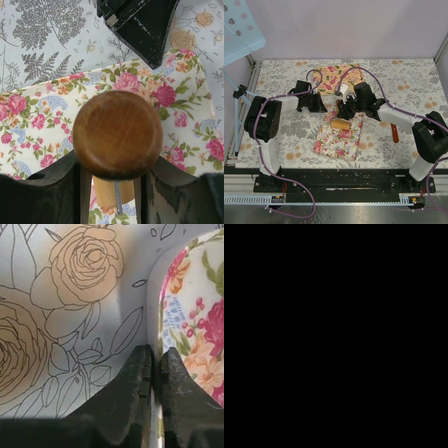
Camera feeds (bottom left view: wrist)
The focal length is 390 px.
How much distance separates the camera from the point at (136,226)?
Answer:
13.1cm
Roughly how far is the point at (43,406) from the point at (19,410) in the actual scene?
Answer:
0.8cm
The point at (60,406) to the point at (136,226), how far?
Answer:
6.8cm
The point at (60,406) is how far from the camera?
Answer:
14.1cm
